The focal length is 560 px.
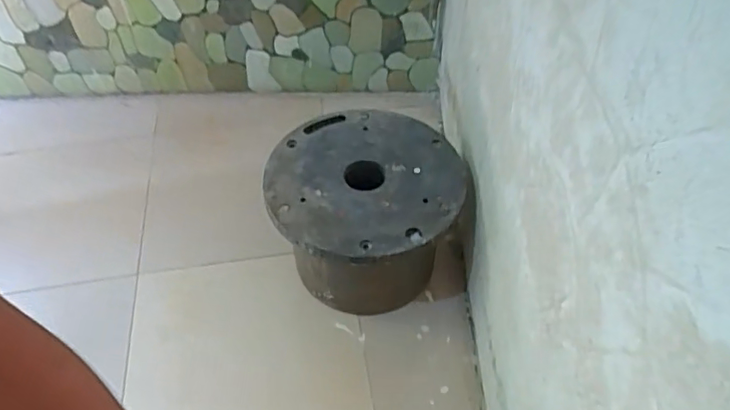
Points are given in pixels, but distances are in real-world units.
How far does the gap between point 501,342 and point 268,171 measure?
2.270 feet

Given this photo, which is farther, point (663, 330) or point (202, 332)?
point (202, 332)

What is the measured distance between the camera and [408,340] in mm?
1501

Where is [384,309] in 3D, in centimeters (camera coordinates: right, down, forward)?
(5.3, 28.2, 151.7)

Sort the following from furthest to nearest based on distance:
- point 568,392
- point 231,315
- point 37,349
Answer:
point 231,315 > point 568,392 > point 37,349

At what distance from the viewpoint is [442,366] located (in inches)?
56.82

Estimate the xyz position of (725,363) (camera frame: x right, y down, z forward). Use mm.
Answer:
(280, 123, 437)

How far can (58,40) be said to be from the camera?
194.4 centimetres

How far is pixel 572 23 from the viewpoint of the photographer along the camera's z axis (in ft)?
2.483

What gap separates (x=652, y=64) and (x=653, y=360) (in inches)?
11.26

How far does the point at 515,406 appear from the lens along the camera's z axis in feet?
3.481

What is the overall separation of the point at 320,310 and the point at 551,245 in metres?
0.895

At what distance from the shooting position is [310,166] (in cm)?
142.2

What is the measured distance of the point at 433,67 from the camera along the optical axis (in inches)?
83.78

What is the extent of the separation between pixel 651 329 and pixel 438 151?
95.1 centimetres

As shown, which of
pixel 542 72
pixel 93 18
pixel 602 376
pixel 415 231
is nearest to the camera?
pixel 602 376

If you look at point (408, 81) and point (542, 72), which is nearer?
point (542, 72)

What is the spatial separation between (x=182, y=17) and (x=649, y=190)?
174.1cm

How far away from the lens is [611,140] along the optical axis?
0.619 m

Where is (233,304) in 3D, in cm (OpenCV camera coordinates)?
(-38.7, 29.3, 165.7)

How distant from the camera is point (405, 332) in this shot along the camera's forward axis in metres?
1.511

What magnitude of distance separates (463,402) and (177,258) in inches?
36.34

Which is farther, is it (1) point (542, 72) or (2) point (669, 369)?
(1) point (542, 72)
